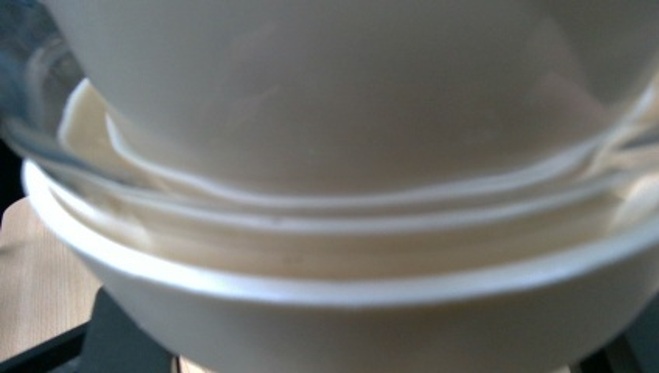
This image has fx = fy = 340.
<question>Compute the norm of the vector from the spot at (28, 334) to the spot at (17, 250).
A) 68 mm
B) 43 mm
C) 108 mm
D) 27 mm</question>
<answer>C</answer>
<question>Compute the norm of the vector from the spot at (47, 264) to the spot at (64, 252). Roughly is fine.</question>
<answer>15 mm</answer>
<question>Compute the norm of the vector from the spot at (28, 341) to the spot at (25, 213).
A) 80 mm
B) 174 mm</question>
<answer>B</answer>
